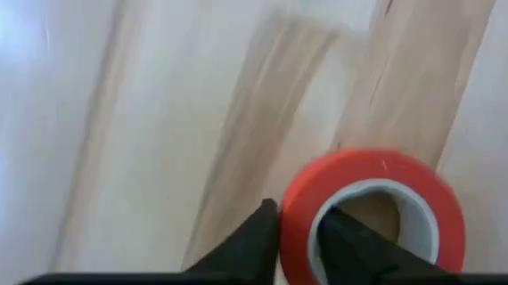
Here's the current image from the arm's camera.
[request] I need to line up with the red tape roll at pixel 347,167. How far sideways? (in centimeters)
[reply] 1.4 cm right.
